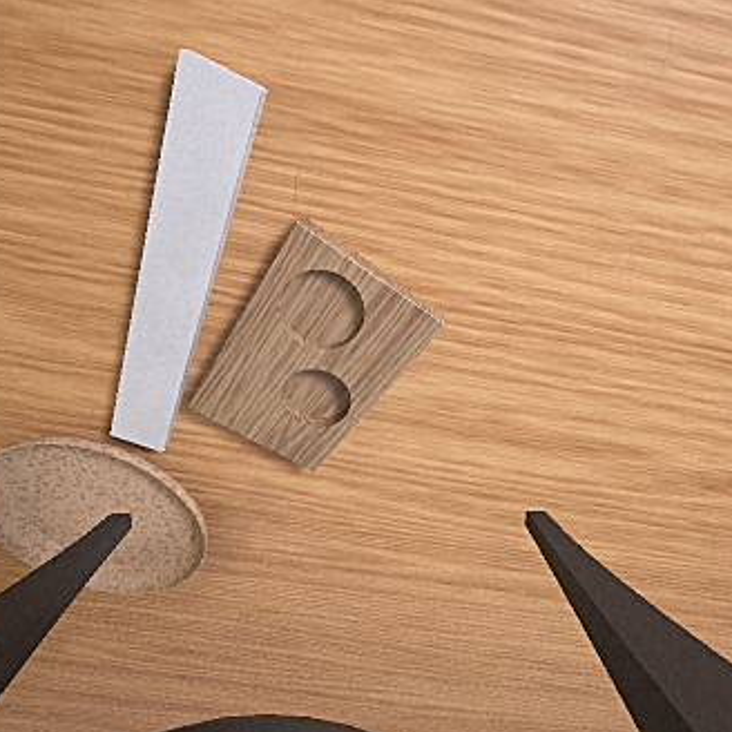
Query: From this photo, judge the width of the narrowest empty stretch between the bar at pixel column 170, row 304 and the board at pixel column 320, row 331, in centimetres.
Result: 0.6 cm
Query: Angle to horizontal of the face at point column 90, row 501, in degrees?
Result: 0°
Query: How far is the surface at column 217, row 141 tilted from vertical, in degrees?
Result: 90°
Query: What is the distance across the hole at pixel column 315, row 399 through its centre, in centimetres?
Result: 3.5 cm
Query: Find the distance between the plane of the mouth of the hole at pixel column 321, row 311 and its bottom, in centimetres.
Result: 0.6 cm
